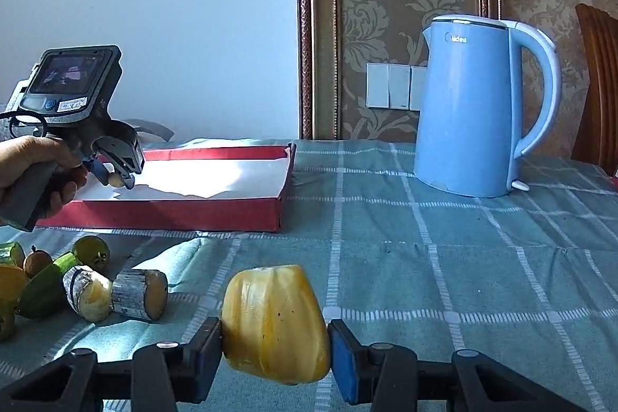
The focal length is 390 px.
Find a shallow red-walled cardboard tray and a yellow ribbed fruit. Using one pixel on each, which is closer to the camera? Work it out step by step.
Shallow red-walled cardboard tray: pixel (198, 188), depth ≈ 48.9 cm
Yellow ribbed fruit: pixel (273, 322), depth ≈ 12.5 cm
Depths: 12.5 < 48.9
Answer: yellow ribbed fruit
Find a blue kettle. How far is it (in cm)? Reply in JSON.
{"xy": [471, 145], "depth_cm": 43.9}
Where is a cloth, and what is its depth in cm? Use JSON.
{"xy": [558, 280], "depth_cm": 28.0}
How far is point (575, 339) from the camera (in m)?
0.216
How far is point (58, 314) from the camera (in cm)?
26.7
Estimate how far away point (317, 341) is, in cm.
12.4
